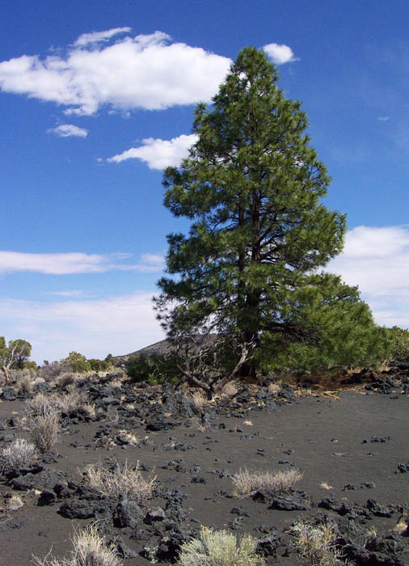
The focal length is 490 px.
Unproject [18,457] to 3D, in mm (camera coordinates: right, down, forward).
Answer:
(-2623, 2452, 6902)

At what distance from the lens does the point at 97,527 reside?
15.9 ft

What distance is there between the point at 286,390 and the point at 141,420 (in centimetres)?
494

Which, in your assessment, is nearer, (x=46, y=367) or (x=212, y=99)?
(x=212, y=99)

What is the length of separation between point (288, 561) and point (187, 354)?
9555mm

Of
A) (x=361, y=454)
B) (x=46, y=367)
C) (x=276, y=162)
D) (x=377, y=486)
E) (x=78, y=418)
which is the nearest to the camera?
(x=377, y=486)

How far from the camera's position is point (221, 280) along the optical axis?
14547 mm

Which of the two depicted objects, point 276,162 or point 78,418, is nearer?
point 78,418

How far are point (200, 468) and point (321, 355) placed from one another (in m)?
8.69

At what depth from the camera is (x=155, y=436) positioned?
31.2 feet

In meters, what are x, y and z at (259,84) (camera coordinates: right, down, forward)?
(1.78, -6.48, 16.02)

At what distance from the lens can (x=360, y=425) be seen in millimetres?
10539

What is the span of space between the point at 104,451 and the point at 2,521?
3.14 metres

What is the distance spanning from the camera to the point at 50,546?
183 inches

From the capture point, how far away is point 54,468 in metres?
7.20

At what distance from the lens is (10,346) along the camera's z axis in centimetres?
2938

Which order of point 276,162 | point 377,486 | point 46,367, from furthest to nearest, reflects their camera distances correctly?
point 46,367 > point 276,162 > point 377,486

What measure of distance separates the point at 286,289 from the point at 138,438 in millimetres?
6790

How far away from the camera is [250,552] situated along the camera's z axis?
4117 millimetres

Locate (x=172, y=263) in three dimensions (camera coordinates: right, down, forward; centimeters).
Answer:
(-101, -63, 1558)

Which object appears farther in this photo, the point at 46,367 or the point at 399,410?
the point at 46,367

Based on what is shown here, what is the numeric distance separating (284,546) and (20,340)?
28.2 metres

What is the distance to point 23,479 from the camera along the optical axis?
6.29 meters
